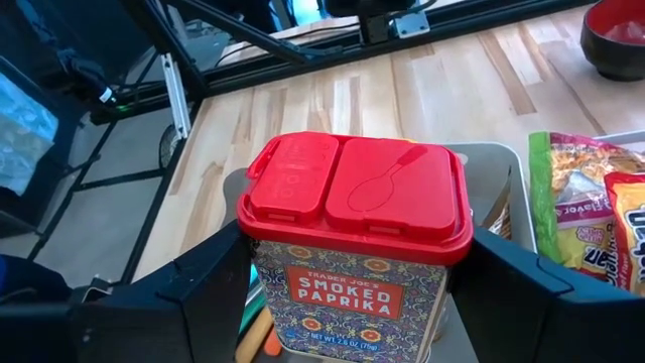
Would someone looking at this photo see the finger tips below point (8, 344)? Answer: No.
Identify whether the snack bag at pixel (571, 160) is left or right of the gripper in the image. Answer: Right.
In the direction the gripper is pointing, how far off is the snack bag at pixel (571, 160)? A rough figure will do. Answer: About 16 cm.
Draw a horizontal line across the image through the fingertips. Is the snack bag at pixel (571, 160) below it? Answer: No.
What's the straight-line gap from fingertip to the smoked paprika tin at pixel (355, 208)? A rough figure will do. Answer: About 3 cm.
